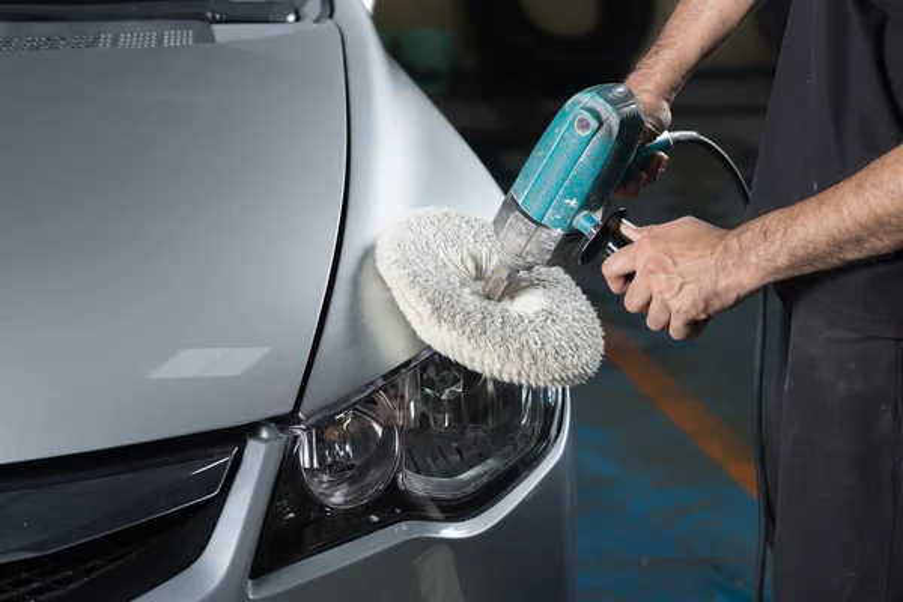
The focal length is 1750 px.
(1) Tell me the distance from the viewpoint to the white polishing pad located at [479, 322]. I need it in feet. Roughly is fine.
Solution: 5 ft.
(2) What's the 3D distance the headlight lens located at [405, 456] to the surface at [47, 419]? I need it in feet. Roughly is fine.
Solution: 1 ft.
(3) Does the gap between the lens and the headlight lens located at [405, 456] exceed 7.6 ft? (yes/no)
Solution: No.
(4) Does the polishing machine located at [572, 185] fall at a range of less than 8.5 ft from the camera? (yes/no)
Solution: Yes.
